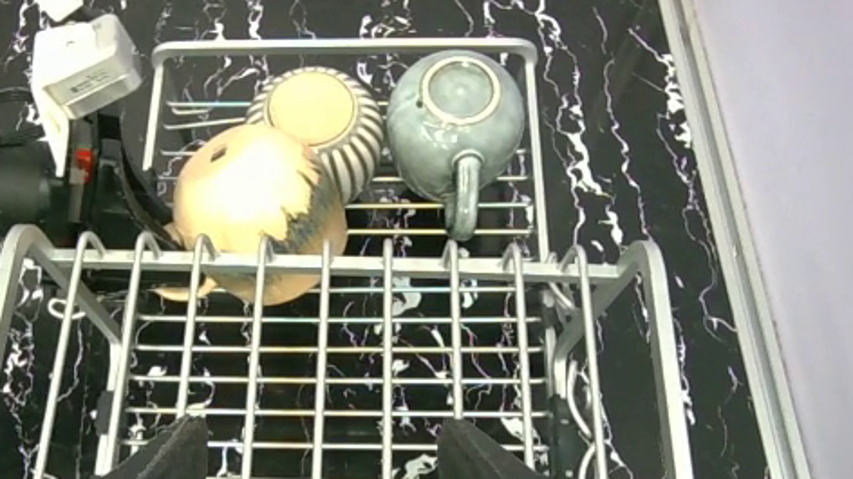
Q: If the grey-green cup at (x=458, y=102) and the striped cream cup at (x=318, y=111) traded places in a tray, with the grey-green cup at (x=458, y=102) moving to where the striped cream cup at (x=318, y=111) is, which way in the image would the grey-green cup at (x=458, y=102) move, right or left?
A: left
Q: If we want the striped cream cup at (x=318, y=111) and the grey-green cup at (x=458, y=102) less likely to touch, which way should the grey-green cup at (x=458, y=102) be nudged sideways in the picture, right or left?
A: right
